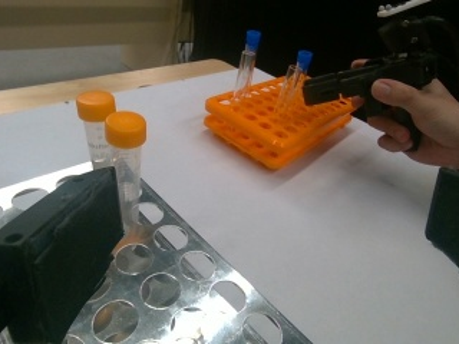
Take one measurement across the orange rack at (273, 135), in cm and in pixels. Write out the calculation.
Actual size ~ 16.6 cm
Edges: (206, 99), (323, 138)
Size in pixels = sqrt((323 - 206)**2 + (138 - 99)**2) = 123 px
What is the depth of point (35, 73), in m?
1.63
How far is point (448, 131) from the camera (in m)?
0.32
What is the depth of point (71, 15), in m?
1.40
